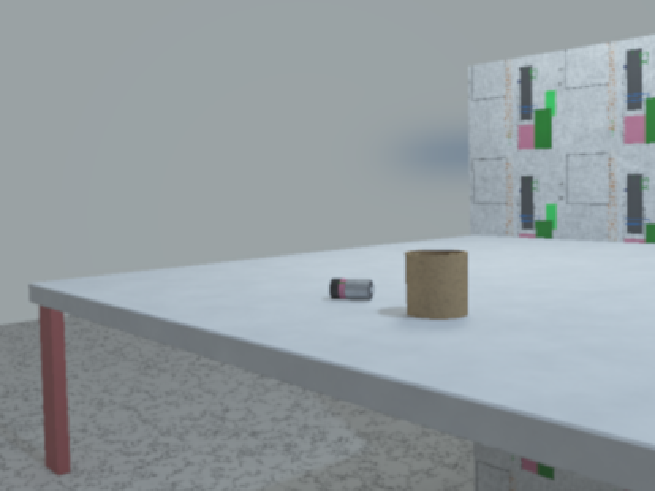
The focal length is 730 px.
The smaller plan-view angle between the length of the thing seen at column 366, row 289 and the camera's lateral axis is 21°.
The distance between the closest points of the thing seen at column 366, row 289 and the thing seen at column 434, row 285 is 3.0 inches.
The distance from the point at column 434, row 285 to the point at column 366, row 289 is 5.4 inches.
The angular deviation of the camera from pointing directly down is 85°.
